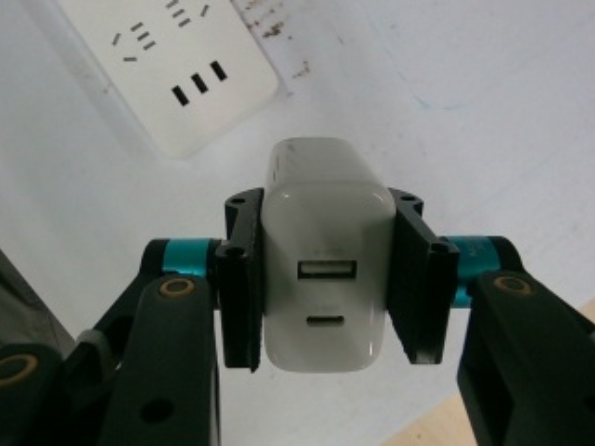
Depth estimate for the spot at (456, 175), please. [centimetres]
That's 30.6 cm.
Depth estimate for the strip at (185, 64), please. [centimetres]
That's 24.0 cm.
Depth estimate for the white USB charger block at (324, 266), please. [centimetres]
That's 9.6 cm.
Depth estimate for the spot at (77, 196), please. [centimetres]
That's 26.4 cm.
